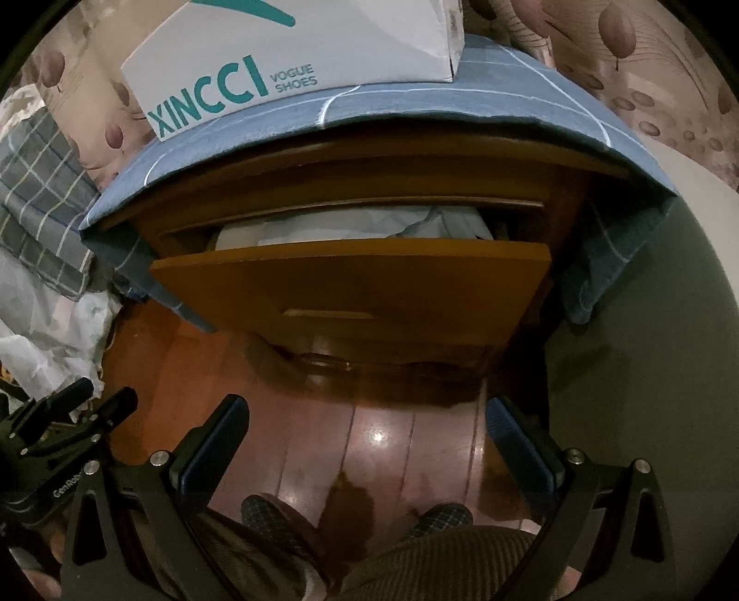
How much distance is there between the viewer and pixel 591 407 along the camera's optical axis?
234mm

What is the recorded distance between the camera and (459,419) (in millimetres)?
469

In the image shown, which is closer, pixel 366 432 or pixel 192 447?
pixel 192 447

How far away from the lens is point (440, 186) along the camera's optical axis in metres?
0.17

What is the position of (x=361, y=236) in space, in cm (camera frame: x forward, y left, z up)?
(22.2, 0.5, 6.1)

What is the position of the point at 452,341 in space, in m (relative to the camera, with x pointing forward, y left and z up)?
(0.301, -0.092, -0.031)

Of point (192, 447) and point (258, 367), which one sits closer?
point (192, 447)

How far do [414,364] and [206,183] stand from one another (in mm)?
466

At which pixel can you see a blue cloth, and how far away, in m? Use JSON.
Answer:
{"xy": [415, 110], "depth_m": 0.088}

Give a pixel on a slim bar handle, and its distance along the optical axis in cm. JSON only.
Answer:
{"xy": [330, 315], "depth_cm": 27.3}

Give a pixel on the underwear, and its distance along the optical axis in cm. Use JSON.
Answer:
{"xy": [369, 227], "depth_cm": 22.2}

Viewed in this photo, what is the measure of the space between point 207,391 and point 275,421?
0.676 feet

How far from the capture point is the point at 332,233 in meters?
0.22

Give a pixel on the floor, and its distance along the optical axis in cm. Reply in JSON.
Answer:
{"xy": [383, 444], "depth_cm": 47.2}

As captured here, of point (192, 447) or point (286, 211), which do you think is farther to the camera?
point (286, 211)

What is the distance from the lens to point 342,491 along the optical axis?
1.444 feet

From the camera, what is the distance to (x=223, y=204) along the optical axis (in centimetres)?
20.5

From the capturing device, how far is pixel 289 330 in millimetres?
340

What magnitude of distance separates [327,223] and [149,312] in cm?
89.6

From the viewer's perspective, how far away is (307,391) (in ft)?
1.79

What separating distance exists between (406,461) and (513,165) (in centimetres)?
46.7
